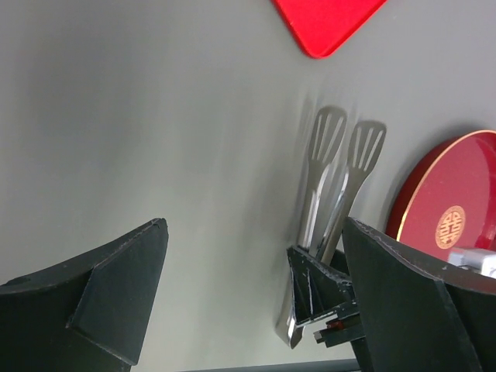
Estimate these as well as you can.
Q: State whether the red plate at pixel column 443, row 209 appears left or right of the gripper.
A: Right
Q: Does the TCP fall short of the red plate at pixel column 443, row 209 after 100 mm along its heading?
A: Yep
